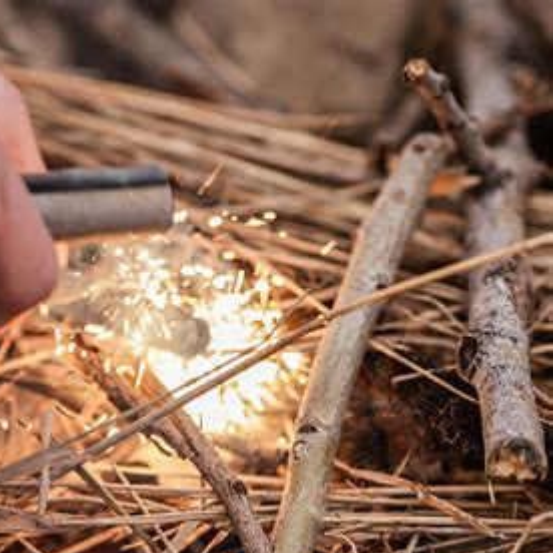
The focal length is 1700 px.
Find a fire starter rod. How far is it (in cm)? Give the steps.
Position in the image: (103, 201)
Endpoints: (33, 199), (173, 201)
Span in pixels = √((173 - 33)² + (201 - 199)²) = 140 px
Real span ≈ 3.6 cm
Distance = focal length × real span / span in pixels = 1700 × 3.6 / 140 = 43.7 cm
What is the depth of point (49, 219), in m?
0.427
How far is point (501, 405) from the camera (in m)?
0.467
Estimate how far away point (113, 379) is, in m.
0.523
